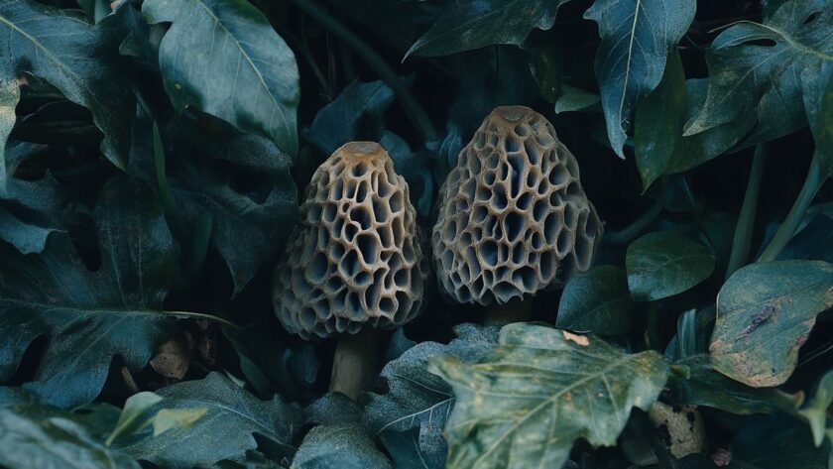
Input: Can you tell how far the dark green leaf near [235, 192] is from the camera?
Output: 494 mm
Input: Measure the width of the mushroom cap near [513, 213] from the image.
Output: 52 mm
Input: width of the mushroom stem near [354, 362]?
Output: 14 mm
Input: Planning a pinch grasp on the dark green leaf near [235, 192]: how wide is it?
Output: 37 mm
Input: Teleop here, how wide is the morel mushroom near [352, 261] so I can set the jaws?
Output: 46 mm
